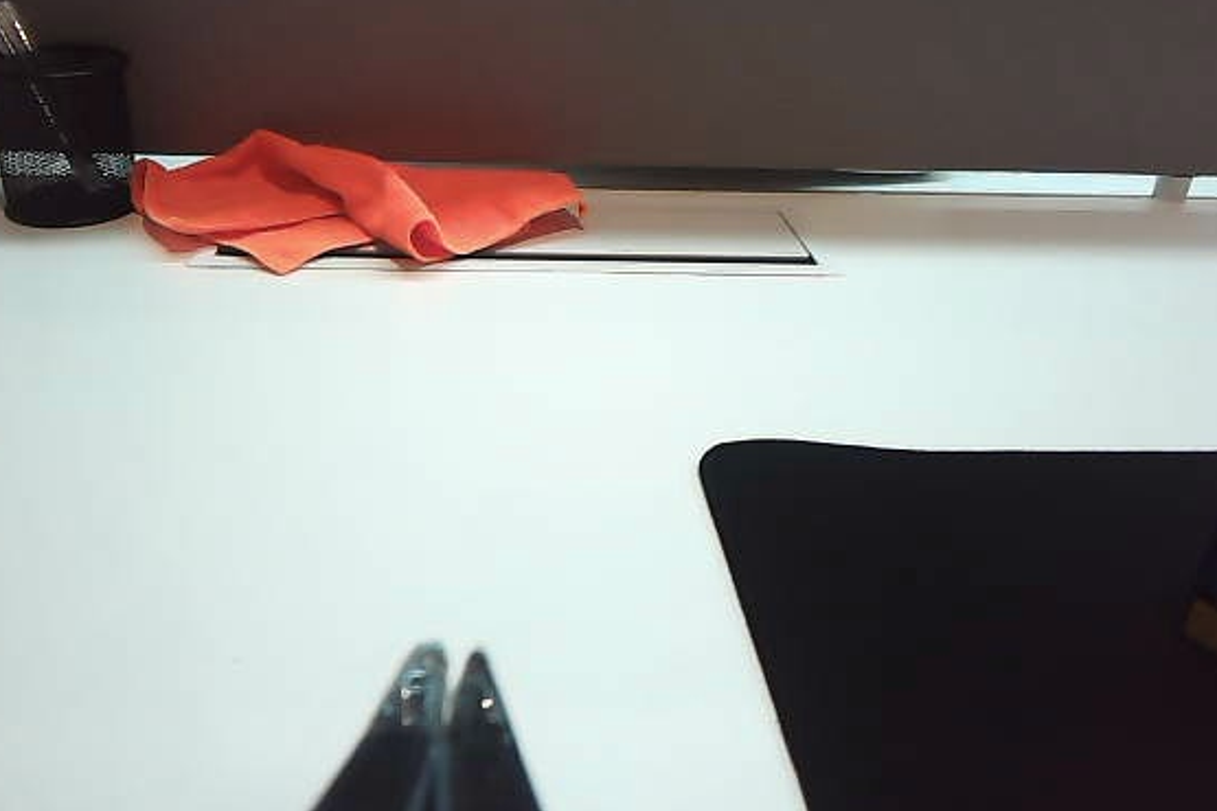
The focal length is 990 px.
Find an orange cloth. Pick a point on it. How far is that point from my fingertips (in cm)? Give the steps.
Where the fingertips would meet: pixel (452, 688), depth: about 9.5 cm
Orange cloth: pixel (283, 200), depth: about 65.5 cm
Ahead = object depth - fingertip depth = 65.5 - 9.5 = 56.0 cm
Right of the fingertips: about -16.6 cm
Down from the fingertips: about -9.7 cm
Total distance = sqrt(ahead^2 + right^2 + down^2) = sqrt(56.0^2 + (-16.6)^2 + (-9.7)^2) = 59.2 cm
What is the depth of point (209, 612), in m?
0.34
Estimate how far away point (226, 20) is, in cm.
66.8
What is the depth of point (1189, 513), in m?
0.40
